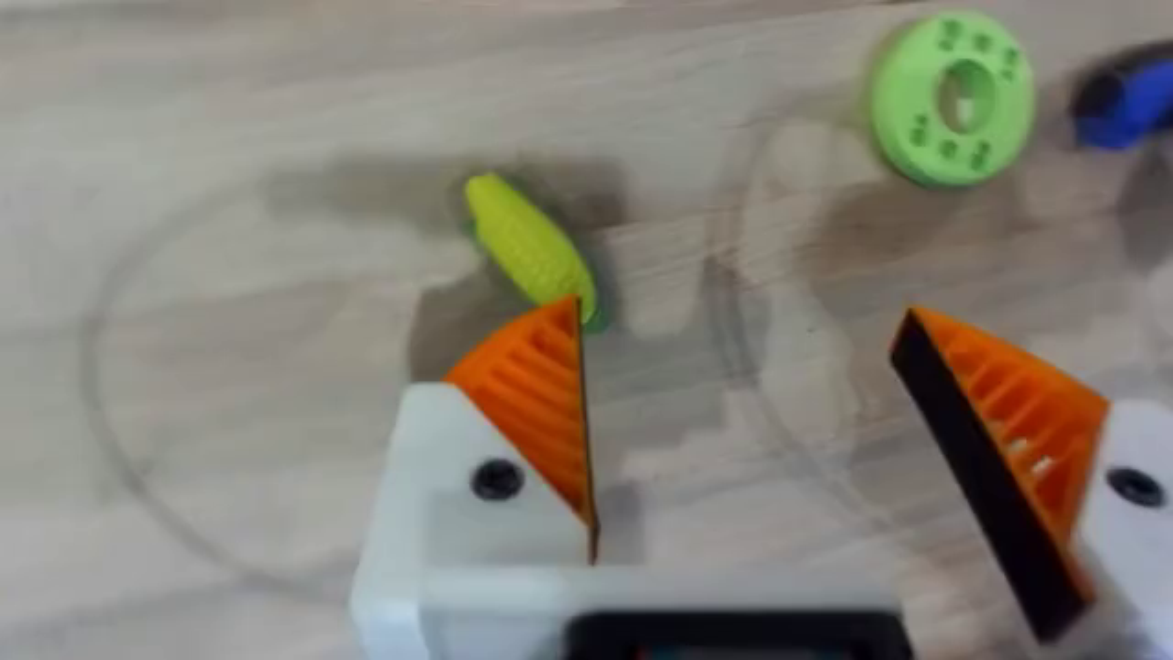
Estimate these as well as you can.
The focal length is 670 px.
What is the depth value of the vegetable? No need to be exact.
Looking through the camera, the vegetable is about 31 cm away.
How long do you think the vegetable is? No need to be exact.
The longest measurement of the vegetable is around 9 cm.
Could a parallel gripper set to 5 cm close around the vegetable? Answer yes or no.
Yes
